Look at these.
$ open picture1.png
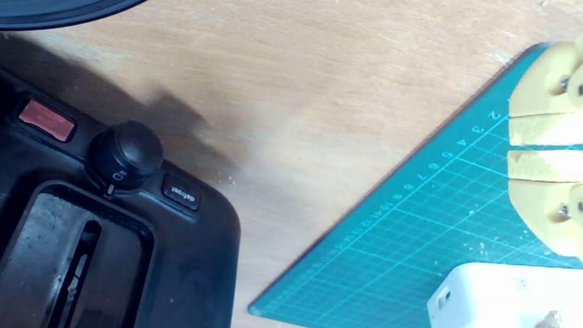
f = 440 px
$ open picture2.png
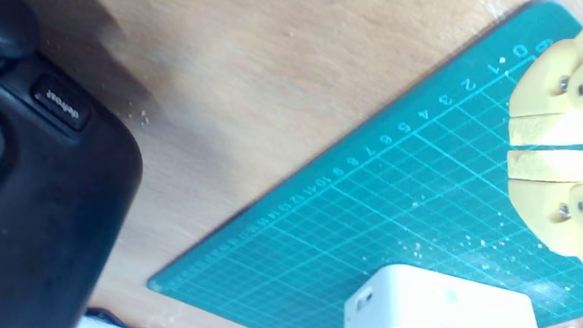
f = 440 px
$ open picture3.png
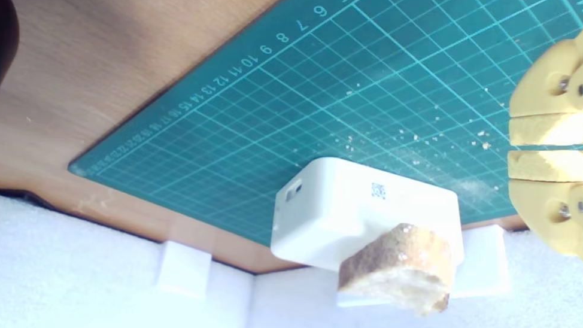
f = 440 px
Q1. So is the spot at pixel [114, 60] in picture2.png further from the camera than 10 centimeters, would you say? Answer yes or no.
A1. yes

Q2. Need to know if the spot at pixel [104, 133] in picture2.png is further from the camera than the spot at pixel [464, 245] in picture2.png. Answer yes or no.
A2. no

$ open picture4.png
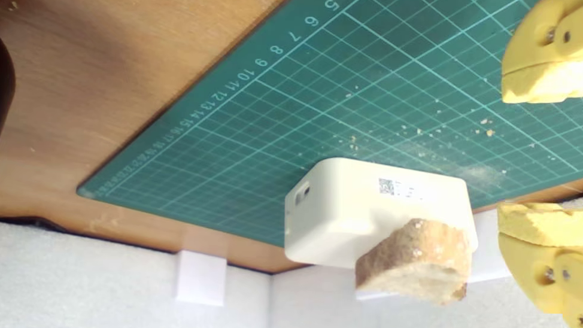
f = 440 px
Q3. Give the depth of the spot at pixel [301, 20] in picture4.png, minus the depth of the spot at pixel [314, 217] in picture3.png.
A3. -11.3 centimeters

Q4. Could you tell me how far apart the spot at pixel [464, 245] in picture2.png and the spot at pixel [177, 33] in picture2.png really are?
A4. 25.8 centimeters

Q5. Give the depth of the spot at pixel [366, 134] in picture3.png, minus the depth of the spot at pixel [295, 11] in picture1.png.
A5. 8.4 centimeters

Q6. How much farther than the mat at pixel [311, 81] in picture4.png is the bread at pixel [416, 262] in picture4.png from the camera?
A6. 4.3 centimeters

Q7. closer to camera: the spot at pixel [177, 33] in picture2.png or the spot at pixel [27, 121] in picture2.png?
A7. the spot at pixel [27, 121] in picture2.png

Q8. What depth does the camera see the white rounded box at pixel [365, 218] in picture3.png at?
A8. 34.5 centimeters

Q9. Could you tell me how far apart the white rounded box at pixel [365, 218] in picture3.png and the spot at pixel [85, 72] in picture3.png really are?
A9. 22.5 centimeters

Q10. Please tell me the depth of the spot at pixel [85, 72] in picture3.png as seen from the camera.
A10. 29.4 centimeters

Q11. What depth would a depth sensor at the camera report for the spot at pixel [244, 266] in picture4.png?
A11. 67.8 centimeters

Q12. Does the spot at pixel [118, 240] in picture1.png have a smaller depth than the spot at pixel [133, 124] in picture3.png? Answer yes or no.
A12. yes

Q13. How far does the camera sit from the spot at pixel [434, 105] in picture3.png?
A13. 28.7 centimeters

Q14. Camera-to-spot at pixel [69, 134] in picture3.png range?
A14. 37.2 centimeters

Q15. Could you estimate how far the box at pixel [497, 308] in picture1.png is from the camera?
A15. 40.2 centimeters

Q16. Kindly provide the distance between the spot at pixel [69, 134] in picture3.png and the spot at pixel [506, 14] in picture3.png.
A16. 33.0 centimeters

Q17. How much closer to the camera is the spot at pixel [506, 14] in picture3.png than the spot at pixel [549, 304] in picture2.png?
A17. 18.4 centimeters

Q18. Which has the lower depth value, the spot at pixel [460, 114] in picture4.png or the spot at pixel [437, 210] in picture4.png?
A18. the spot at pixel [460, 114] in picture4.png

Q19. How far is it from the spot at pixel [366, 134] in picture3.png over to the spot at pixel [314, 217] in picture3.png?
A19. 7.3 centimeters

